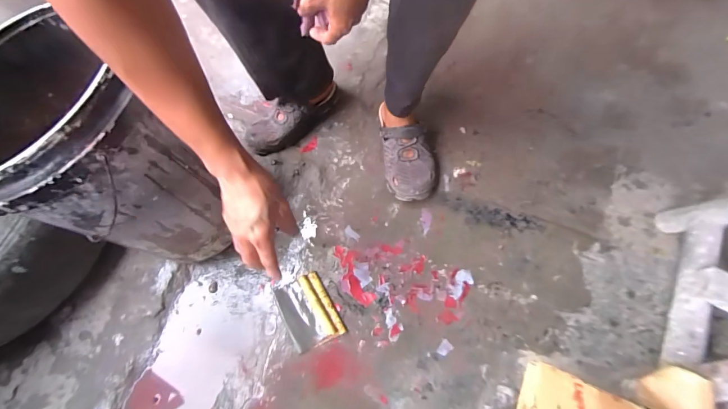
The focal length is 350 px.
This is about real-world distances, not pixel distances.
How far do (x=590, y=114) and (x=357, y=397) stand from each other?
83.9 cm

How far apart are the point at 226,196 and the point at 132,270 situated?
1.518 ft

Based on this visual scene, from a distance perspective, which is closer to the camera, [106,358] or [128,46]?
[128,46]

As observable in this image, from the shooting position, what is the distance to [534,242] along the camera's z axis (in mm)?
727

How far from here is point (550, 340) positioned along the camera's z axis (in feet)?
2.135

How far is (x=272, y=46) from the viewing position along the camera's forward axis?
23.98 inches

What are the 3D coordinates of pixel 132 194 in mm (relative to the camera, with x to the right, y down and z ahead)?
(-320, -14, 477)

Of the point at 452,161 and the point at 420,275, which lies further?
the point at 452,161

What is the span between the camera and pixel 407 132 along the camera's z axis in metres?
0.751

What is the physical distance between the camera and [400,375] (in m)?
0.641

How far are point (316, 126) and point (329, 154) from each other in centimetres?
8.4

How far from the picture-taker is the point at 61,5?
273 millimetres

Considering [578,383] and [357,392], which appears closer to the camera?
[578,383]

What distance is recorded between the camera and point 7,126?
51.2 centimetres

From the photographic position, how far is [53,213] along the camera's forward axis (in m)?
0.447

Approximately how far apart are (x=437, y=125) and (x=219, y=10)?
51.2 centimetres

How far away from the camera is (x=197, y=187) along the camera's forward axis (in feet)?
1.825

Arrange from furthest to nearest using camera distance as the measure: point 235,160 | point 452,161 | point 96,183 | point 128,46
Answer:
1. point 452,161
2. point 96,183
3. point 235,160
4. point 128,46

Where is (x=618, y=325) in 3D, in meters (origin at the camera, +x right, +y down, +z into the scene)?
(0.486, 0.230, 0.659)

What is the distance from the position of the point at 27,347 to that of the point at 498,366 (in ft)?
3.049

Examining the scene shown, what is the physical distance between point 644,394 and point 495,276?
27.6 cm

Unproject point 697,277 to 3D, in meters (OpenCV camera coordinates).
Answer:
(0.557, 0.121, 0.576)

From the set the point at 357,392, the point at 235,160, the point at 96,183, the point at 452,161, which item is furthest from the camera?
the point at 452,161
